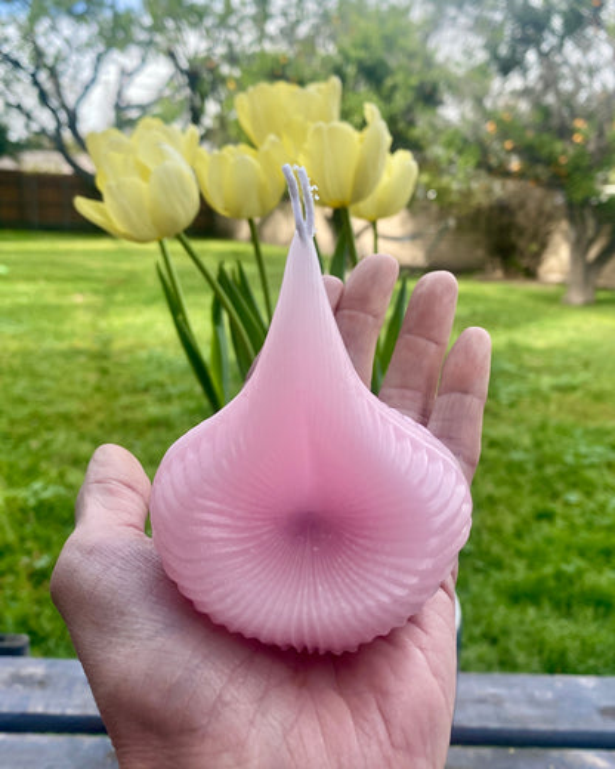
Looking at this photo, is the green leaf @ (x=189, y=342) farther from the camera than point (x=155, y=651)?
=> yes
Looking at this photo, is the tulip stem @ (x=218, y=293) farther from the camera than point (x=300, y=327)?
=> yes
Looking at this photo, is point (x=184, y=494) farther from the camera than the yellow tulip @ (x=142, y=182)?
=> no
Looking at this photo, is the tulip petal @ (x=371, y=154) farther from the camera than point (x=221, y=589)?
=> yes
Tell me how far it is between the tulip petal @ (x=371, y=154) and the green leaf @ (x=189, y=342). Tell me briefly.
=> The real-world distance between the tulip petal @ (x=371, y=154) and the green leaf @ (x=189, y=342) is approximately 14.9 cm.
